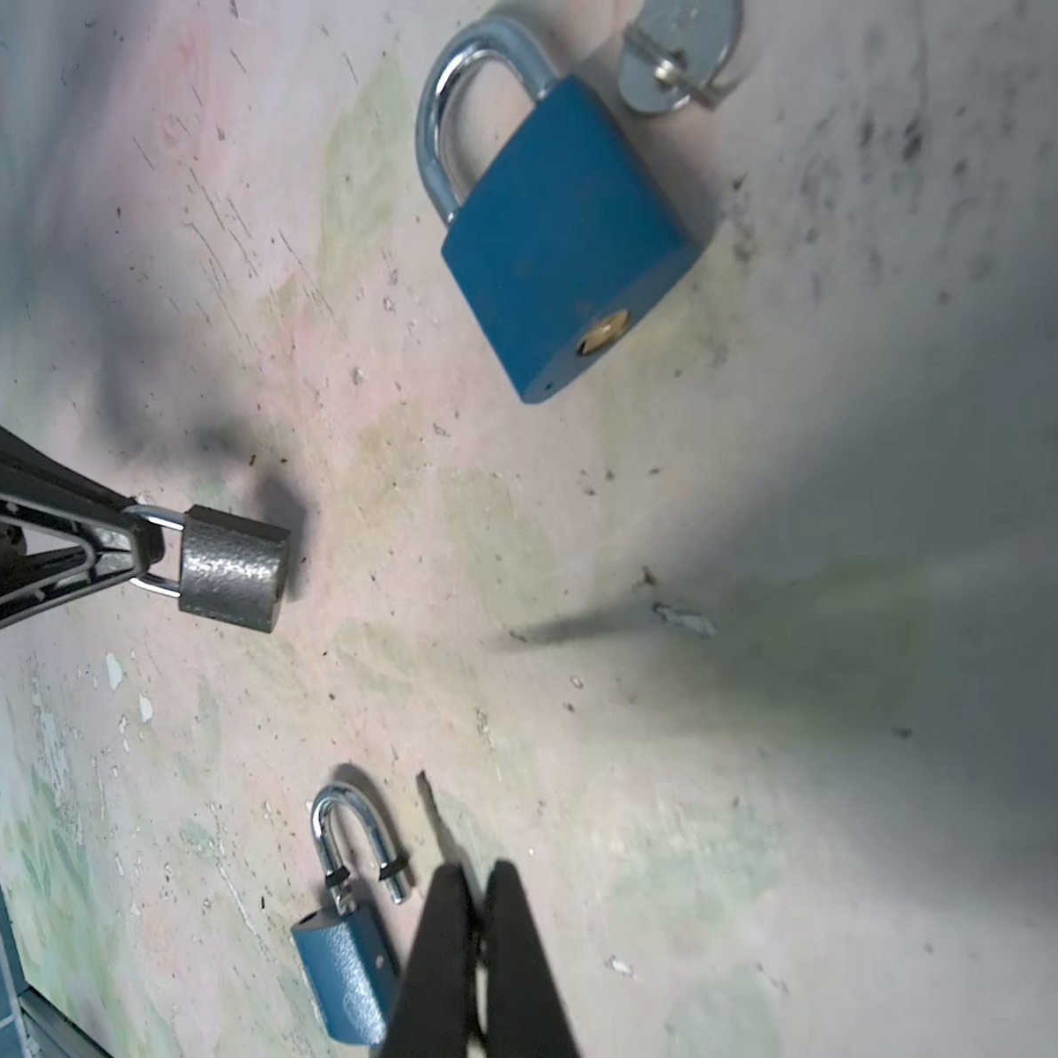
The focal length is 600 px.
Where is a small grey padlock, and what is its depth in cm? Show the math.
Location: (235, 566)
Endpoints: (188, 612), (215, 509)
Apparent size = sqrt((215 - 188)**2 + (612 - 509)**2) = 106 px
Actual size ~ 2.9 cm
Distance from the camera = focal length * actual size / apparent size = 600 * 2.9 / 106 = 16.4 cm
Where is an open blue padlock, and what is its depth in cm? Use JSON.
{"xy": [346, 963], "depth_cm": 18.5}
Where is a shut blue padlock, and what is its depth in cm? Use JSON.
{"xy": [562, 266], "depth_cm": 10.1}
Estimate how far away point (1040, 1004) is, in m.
0.089
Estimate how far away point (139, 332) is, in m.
0.230
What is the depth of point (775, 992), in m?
0.114
